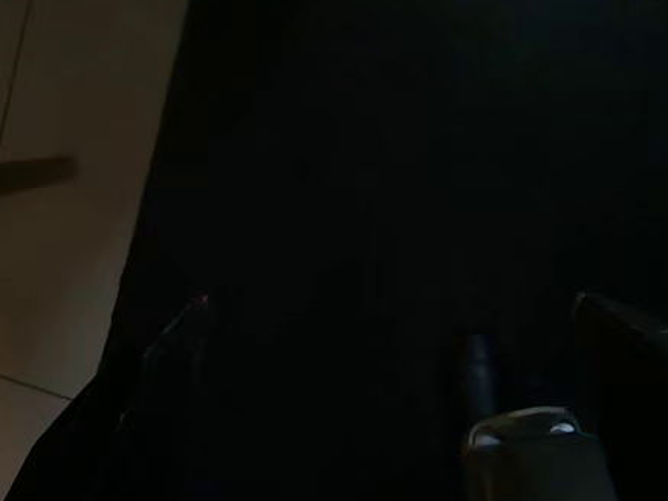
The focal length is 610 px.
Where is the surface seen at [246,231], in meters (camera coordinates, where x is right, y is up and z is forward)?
(-0.092, 0.020, 0.652)

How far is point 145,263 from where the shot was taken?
666 mm

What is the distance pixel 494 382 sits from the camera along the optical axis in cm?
55.0

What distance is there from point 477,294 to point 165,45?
456mm

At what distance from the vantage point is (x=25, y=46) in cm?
74.3

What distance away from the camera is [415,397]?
64.8cm

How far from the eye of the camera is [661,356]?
3.14 inches

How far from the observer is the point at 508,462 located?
0.847 ft

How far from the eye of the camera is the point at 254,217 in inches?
25.59

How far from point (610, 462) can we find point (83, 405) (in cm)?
7.7

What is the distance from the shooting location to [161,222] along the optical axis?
658 millimetres

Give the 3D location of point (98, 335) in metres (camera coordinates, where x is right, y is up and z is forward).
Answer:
(-0.286, -0.103, 0.750)

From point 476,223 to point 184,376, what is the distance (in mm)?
575

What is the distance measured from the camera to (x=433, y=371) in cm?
64.5

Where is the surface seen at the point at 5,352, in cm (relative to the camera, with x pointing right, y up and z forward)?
(-40.3, -12.5, 75.7)
